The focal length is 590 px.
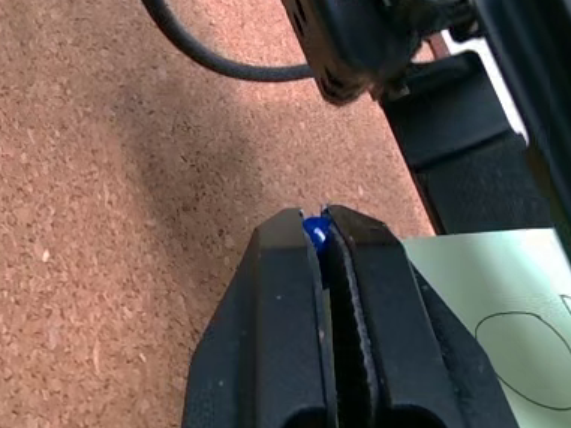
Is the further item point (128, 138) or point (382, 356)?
point (128, 138)

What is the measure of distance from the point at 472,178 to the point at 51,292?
104 millimetres

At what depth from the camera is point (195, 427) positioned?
0.061 m

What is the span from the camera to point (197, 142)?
0.196 meters

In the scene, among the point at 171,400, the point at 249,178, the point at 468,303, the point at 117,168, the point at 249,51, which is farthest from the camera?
the point at 249,51

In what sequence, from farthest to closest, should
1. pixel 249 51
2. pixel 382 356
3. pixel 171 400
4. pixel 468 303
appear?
pixel 249 51 > pixel 171 400 > pixel 468 303 > pixel 382 356

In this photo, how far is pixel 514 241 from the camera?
0.116 meters

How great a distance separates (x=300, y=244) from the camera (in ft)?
0.264

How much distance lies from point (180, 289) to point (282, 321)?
0.333 feet

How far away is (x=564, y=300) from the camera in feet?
0.368

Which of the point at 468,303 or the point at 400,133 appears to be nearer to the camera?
the point at 468,303

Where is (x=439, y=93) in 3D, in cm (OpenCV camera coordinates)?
(3.7, -2.9, 14.0)

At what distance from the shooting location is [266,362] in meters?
0.064

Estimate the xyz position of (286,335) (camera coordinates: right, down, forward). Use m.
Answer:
(0.000, 0.013, 0.066)

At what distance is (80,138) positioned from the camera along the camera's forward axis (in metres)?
0.168

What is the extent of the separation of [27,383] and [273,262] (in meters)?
0.082

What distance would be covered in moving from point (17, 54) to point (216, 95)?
0.072 meters

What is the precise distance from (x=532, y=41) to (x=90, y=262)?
0.378ft

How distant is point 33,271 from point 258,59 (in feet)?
0.454

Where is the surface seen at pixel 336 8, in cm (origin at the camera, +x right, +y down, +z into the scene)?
(0.8, -3.4, 9.4)

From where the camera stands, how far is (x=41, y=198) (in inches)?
5.93

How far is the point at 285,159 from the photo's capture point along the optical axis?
0.726 feet
